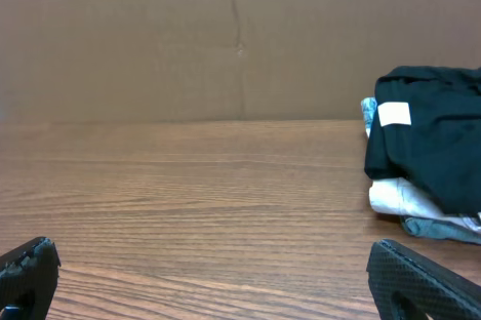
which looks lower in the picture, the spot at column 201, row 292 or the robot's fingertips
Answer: The spot at column 201, row 292
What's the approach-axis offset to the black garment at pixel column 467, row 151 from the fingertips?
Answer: About 18.4 centimeters
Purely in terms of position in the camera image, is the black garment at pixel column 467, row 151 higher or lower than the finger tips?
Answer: Higher
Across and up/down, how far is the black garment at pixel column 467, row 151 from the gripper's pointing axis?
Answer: 22.0 centimeters to the right; 6.2 centimeters down
